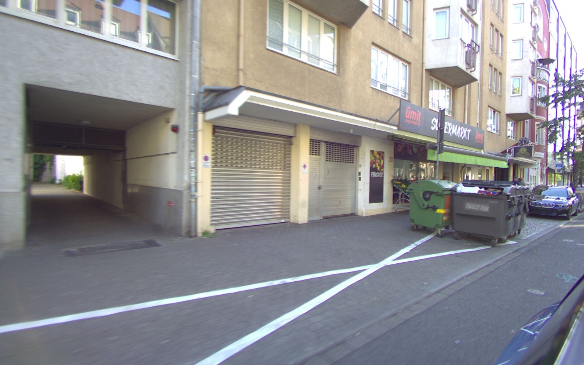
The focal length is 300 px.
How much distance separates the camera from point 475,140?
50.3 ft

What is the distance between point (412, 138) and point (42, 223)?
1194 cm

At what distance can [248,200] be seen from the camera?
336 inches

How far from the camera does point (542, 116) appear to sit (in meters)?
29.5

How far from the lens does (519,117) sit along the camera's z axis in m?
25.5

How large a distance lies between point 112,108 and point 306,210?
19.4ft

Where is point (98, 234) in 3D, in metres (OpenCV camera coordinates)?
(-4.22, 1.18, 6.72)

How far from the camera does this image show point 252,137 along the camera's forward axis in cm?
860

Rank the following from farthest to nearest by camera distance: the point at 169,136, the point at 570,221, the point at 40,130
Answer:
the point at 570,221, the point at 40,130, the point at 169,136

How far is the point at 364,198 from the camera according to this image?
11.6 meters

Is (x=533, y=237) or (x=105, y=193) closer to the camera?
(x=533, y=237)

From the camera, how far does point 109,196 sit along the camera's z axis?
13723mm

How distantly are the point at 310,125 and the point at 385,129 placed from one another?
2.76 metres

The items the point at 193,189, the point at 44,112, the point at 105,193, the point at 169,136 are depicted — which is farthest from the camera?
the point at 105,193

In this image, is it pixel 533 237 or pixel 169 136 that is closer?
pixel 169 136

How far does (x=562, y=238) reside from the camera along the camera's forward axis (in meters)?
8.36

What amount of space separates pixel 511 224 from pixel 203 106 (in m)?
7.79

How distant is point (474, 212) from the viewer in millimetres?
7534

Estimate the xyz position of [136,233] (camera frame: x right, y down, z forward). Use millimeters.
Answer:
(-3469, 1206, 6912)

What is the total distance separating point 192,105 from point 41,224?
4.96 meters

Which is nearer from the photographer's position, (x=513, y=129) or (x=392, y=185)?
(x=392, y=185)

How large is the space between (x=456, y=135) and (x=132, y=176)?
13527 mm

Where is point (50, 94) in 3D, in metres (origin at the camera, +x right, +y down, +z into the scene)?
(-4.97, -1.70, 6.32)
